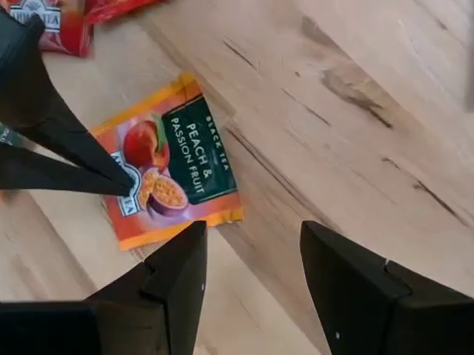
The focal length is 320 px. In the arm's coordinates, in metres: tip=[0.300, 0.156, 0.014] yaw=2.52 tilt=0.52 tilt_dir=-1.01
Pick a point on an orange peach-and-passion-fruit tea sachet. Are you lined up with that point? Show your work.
Orange peach-and-passion-fruit tea sachet: pixel (160, 139)
Where the gripper would land: (281, 215)
Error right in the image ~ -0.058 m
Error up in the image ~ 0.029 m
Image right, in the arm's axes = (cos(yaw), sin(yaw)) = (cos(2.52), sin(2.52)) = (-0.813, 0.582)
Image up, in the arm's axes = (-sin(yaw), cos(yaw)) = (-0.582, -0.813)
Move = error right * image right + error up * image up = -0.058 * (-0.813, 0.582) + 0.029 * (-0.582, -0.813) = (0.030, -0.057) m
Target = tip + move = (0.300, 0.156) + (0.030, -0.057) = (0.330, 0.099) m
Distance to move = sqrt(0.030**2 + (-0.057)**2) = 0.064 m
Lined up (within 0.02 m)? 0.064 >= 0.02, so no
